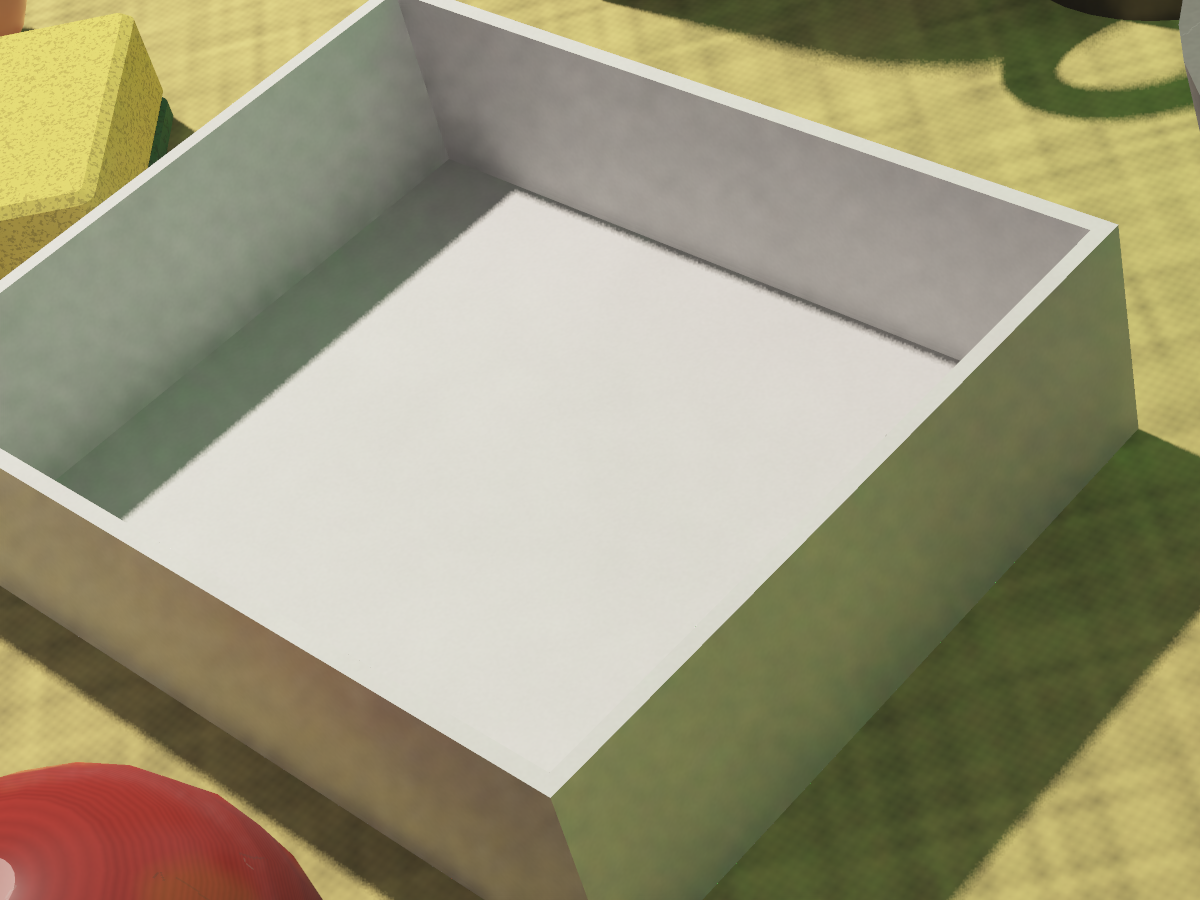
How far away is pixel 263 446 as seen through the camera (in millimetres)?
463

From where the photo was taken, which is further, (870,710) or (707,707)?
(870,710)

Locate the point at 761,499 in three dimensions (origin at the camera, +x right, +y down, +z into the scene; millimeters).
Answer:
(28, 8, 424)

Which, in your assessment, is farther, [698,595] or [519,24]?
[519,24]

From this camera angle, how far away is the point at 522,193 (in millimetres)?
503

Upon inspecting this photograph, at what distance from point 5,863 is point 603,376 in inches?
6.97

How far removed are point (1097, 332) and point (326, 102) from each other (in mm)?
168

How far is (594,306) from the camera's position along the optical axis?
1.549 feet

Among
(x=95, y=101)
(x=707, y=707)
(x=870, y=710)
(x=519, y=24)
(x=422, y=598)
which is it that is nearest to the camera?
(x=707, y=707)

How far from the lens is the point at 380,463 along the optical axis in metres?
0.45

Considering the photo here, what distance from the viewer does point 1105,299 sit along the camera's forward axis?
1.302 ft

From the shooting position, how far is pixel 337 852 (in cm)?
39.2

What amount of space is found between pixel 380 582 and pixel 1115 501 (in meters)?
0.13

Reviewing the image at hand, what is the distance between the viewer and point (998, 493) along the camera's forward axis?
393 millimetres

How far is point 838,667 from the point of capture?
375 millimetres

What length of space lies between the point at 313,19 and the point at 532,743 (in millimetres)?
239

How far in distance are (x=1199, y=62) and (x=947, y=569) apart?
110 mm

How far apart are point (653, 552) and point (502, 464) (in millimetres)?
39

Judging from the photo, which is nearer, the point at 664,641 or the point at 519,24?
the point at 664,641

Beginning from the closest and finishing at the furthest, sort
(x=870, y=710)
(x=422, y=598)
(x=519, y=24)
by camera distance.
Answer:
1. (x=870, y=710)
2. (x=422, y=598)
3. (x=519, y=24)

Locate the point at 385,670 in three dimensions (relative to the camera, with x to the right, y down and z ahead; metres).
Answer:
(-0.036, 0.037, 0.414)

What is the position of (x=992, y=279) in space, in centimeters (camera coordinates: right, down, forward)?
(6.6, -2.9, 41.7)

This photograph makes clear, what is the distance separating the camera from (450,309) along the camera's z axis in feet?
1.58
